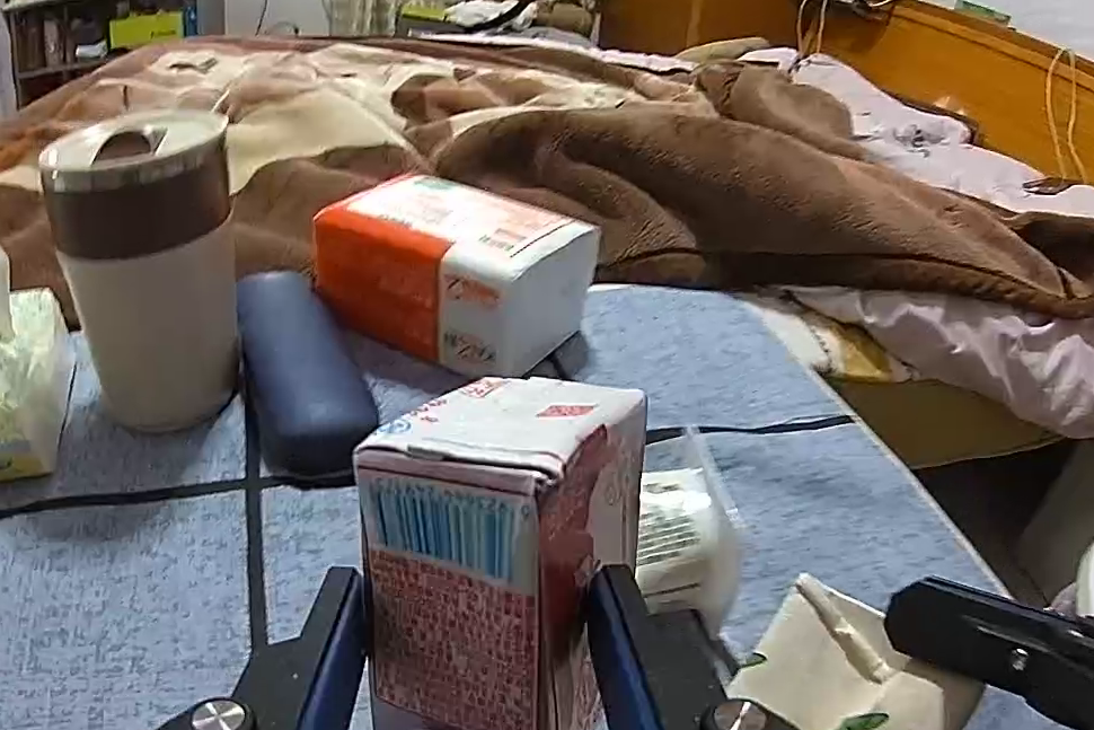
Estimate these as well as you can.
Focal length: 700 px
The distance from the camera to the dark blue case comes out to 30 cm.
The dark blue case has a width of 5 cm.
